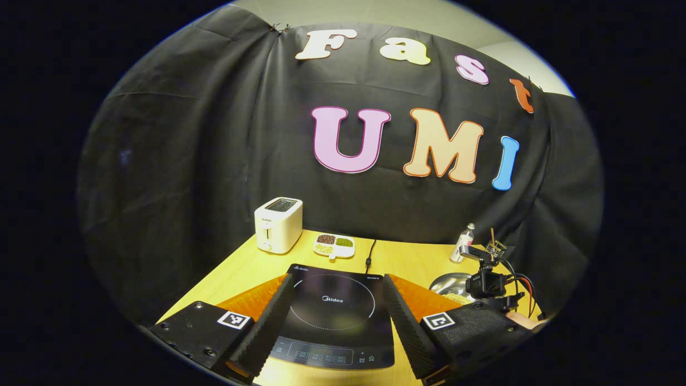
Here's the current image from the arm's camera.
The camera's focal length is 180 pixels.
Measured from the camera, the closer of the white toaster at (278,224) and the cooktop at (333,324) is the cooktop.
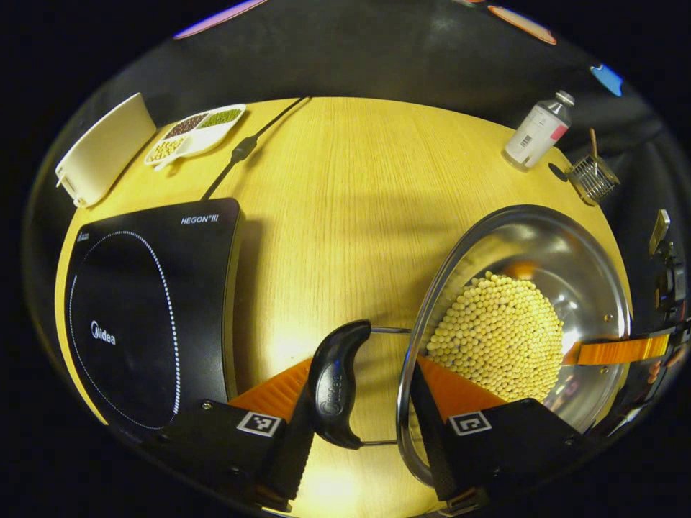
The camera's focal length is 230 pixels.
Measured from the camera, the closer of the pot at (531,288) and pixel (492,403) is pixel (492,403).
